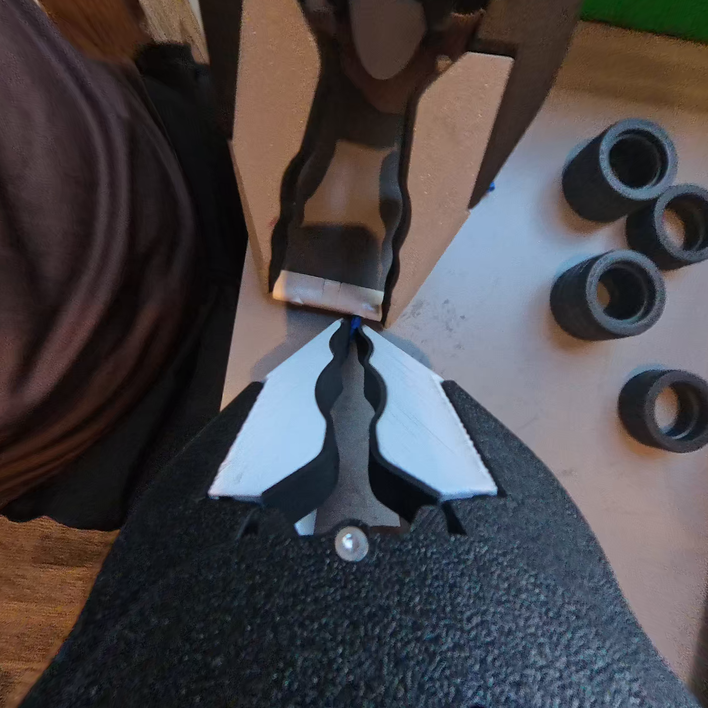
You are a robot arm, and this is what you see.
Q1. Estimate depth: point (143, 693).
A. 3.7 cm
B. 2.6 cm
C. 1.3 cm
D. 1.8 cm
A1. A

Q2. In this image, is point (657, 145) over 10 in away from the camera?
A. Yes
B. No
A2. B

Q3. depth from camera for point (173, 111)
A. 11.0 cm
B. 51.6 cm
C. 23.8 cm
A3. C

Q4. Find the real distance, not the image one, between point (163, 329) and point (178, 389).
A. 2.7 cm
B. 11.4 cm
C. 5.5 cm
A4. C

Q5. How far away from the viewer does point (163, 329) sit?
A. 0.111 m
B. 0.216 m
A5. B

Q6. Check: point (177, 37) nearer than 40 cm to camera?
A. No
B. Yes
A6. A

